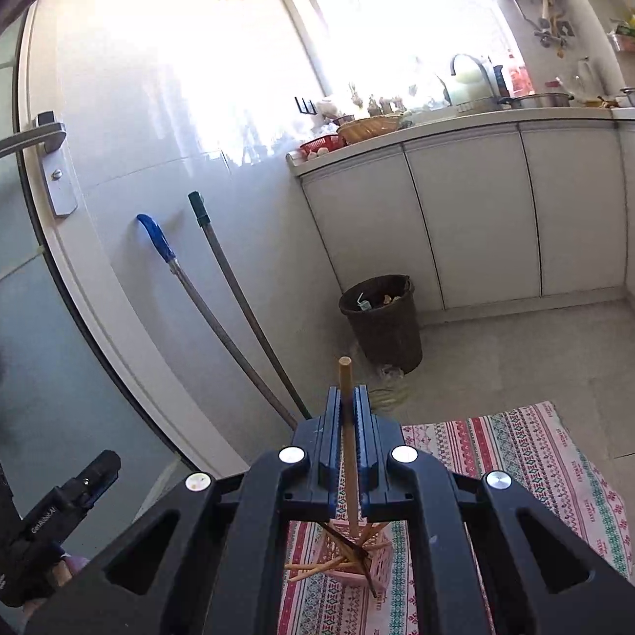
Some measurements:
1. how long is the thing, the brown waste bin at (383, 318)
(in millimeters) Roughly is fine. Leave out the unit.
328
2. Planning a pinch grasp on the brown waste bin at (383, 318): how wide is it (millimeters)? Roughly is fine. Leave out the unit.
218
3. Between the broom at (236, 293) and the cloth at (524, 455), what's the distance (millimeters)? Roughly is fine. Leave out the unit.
618
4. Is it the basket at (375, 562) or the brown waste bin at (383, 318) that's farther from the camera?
brown waste bin
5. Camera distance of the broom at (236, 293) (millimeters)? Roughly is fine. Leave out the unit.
595
